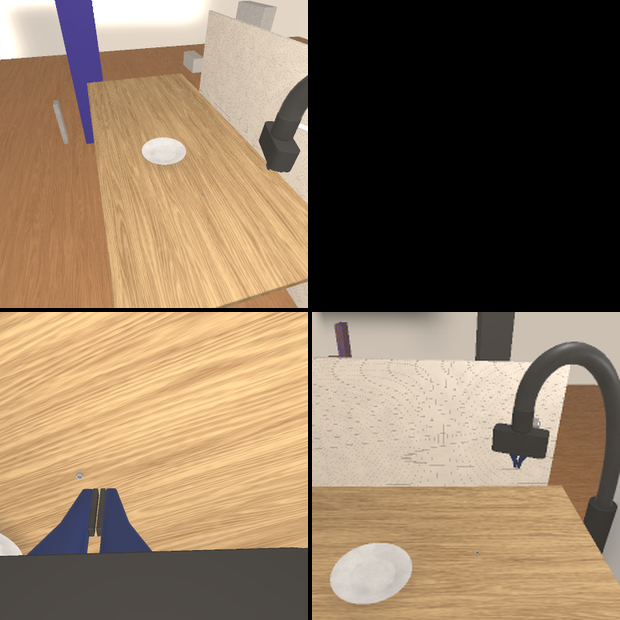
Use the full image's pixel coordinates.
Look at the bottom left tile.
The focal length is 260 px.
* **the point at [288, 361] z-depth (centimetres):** 30
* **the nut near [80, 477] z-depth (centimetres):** 37
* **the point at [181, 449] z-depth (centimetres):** 36
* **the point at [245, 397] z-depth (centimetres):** 32
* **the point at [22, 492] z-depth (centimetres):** 38
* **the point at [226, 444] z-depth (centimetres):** 36
